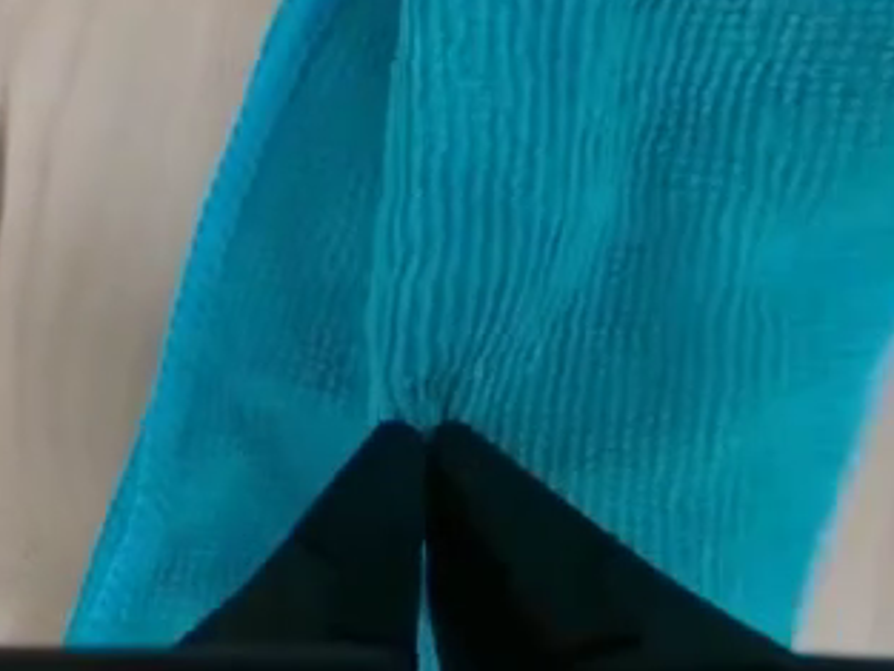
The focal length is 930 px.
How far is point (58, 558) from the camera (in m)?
0.142
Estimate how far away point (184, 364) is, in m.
0.129
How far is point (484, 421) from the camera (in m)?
0.121
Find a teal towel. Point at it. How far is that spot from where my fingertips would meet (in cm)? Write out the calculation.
Where the fingertips would meet: at (428, 471), depth ~ 11.0 cm
Teal towel: at (655, 15), depth ~ 11.3 cm
Forward = object depth - fingertip depth = 11.3 - 11.0 = 0.3 cm
Right of the fingertips ~ 2.8 cm
Down from the fingertips ~ -5.5 cm
Distance = sqrt(forward**2 + right**2 + down**2) = sqrt(0.3**2 + 2.8**2 + (-5.5)**2) = 6.2 cm
